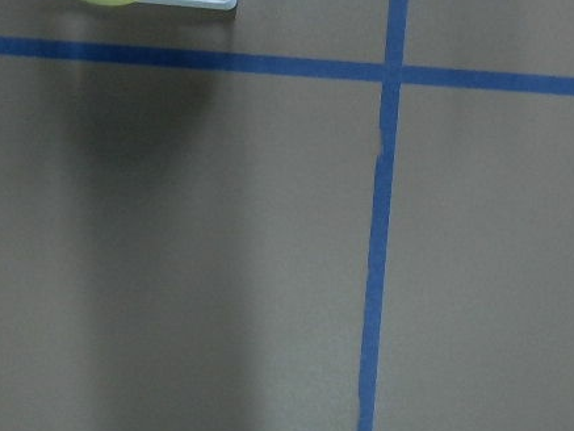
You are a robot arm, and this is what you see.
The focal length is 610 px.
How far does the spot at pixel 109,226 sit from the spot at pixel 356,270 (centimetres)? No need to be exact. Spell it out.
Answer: Fourteen centimetres
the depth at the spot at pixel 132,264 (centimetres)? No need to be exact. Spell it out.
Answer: Thirty-five centimetres
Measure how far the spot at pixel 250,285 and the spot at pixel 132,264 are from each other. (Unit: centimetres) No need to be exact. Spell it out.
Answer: Seven centimetres
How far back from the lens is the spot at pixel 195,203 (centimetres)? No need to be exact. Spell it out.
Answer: Thirty-four centimetres
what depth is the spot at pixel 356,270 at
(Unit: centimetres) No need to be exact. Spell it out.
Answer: Thirty-four centimetres
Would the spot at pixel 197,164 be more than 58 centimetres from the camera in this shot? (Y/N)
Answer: N
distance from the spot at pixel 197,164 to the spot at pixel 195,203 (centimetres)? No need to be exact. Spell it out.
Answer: Two centimetres
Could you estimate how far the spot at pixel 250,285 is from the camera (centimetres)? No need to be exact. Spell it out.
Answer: Thirty-four centimetres
